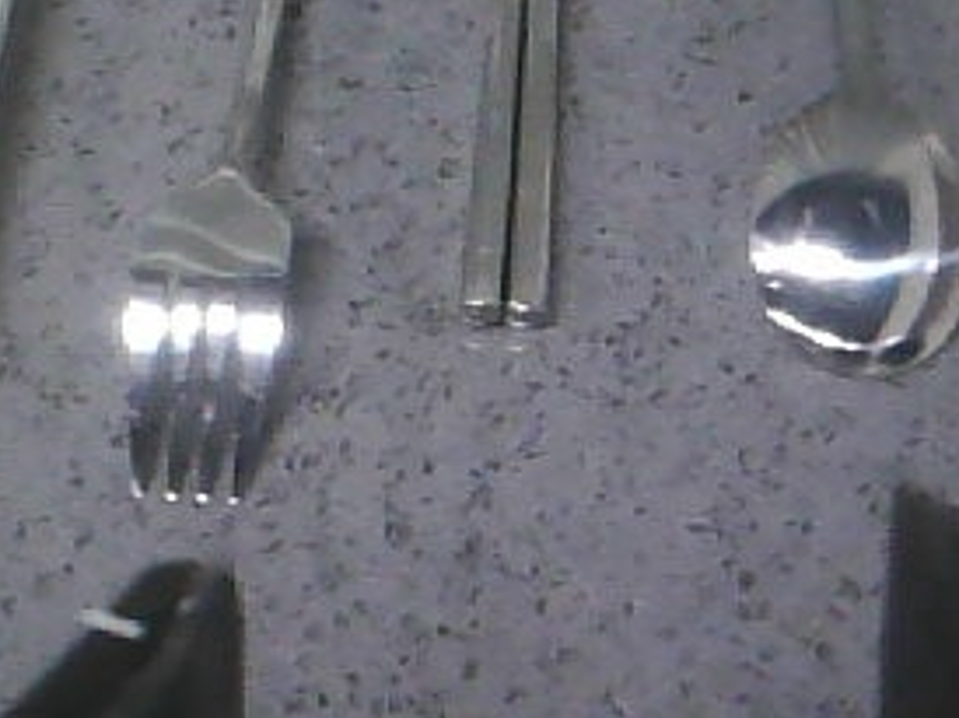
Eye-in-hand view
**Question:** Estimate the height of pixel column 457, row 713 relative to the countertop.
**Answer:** 0.0 centimetres

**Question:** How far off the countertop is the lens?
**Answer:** 24.6 centimetres

